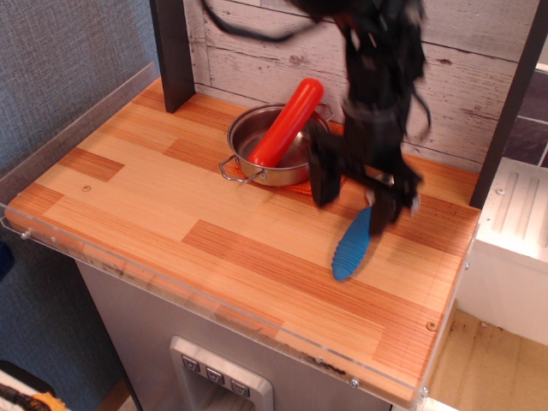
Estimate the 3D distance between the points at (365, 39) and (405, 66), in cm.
4.6
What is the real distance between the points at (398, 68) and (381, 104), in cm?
2.7
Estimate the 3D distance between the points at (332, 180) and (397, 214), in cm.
6.1
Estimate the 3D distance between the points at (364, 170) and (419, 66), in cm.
9.1
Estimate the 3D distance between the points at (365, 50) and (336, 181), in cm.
12.8
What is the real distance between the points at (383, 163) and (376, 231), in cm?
5.6
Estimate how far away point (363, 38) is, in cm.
35.9
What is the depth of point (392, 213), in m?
0.39
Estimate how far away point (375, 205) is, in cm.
39.2
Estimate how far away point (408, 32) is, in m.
0.31
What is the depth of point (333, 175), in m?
0.43
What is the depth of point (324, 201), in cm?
44.2
